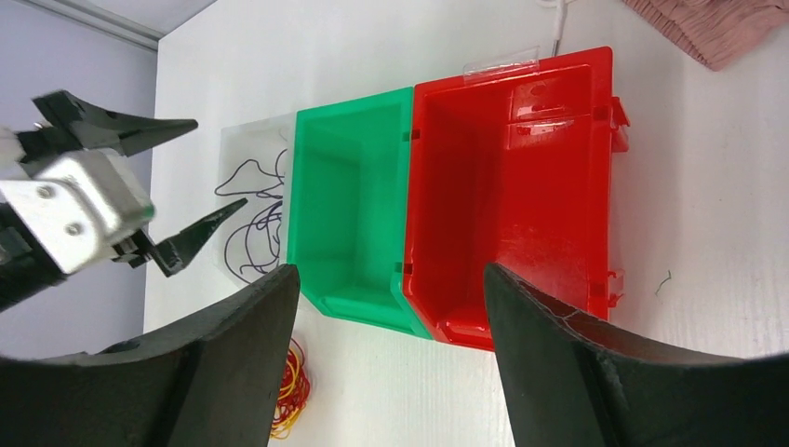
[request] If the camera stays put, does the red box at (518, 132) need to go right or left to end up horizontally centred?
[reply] left
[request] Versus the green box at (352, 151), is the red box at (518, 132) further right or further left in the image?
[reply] right
